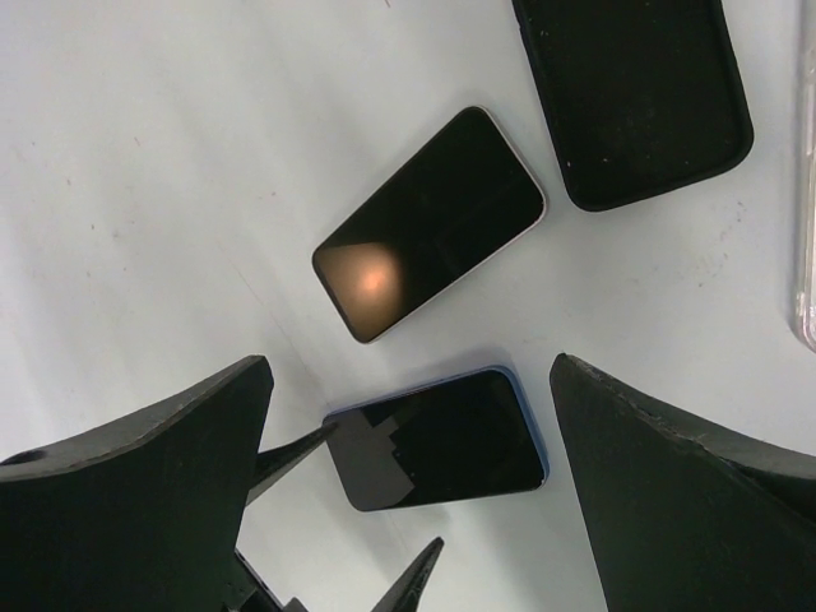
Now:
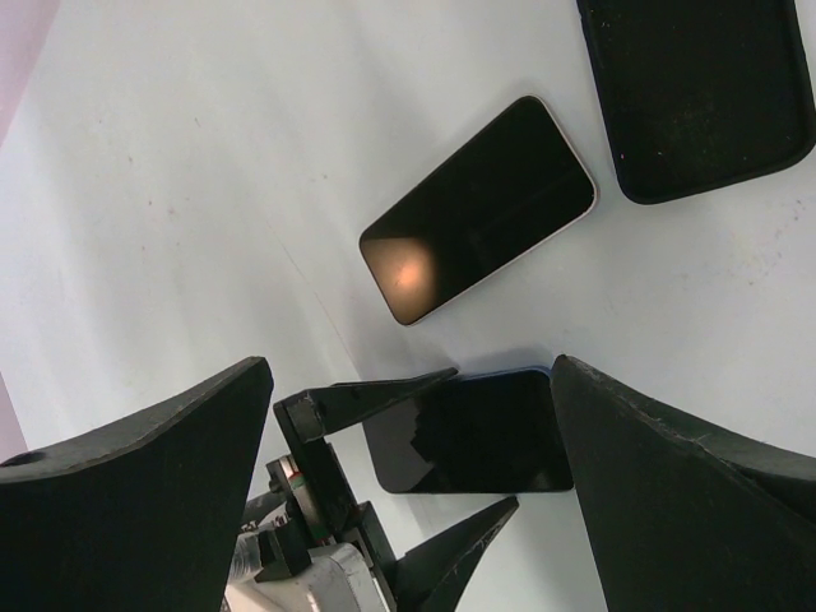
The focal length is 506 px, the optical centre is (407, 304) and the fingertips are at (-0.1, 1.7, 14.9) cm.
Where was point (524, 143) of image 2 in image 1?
[472, 152]
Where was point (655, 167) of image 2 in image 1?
[602, 174]
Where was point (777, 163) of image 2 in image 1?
[717, 167]
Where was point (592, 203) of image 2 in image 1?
[542, 211]
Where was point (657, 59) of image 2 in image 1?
[596, 67]
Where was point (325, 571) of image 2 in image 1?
out of view
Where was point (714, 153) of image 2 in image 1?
[657, 158]
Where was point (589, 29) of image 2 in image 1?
[528, 38]
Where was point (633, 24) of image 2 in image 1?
[570, 33]
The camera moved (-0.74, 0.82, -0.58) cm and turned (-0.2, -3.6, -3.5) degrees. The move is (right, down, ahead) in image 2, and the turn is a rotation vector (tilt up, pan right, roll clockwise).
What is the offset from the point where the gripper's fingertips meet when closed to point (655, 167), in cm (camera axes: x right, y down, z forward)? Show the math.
Match in image 1: (602, 174)
Lens distortion: small
Without the rotation = (602, 174) rotated by (0.2, 3.6, 3.5) degrees = (648, 182)
Shift in y = 182 − 167 = 15 px
Pixels from centre = 182 − 304 = -122 px
Depth = (focal length × move down − pixels from centre × move ahead) ÷ shift = (506 × 0.82 − (-122) × (-0.58)) ÷ 15 = (414.92 − 70.76) ÷ 15 = 344.16 ÷ 15 = 22.9 cm
Right of the camera ≈ 11.4 cm
Down from the camera ≈ -6.2 cm
From the fingertips = (right, down, depth) − fingertips = (11.4, -6.2, 22.9) − (-0.1, 1.7, 14.9) = (11.5, -7.9, 8.0) cm
Would the fingertips close on that exact spot? no
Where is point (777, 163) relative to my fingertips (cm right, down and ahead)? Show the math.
Match in image 1: (717, 167)
Lens distortion: small
Without the rotation = (717, 167) rotated by (0.2, 3.6, 3.5) degrees = (771, 180)
Shift in y = 180 − 163 = 17 px
Pixels from centre = 180 − 304 = -124 px
Depth = (focal length × move down − pixels from centre × move ahead) ÷ shift = (506 × 0.82 − (-124) × (-0.58)) ÷ 17 = (414.92 − 71.92) ÷ 17 = 343 ÷ 17 = 20.2 cm
Right of the camera ≈ 15.1 cm
Down from the camera ≈ -5.7 cm
From the fingertips = (right, down, depth) − fingertips = (15.1, -5.7, 20.2) − (-0.1, 1.7, 14.9) = (15.2, -7.4, 5.3) cm
Would the fingertips close on that exact spot? no
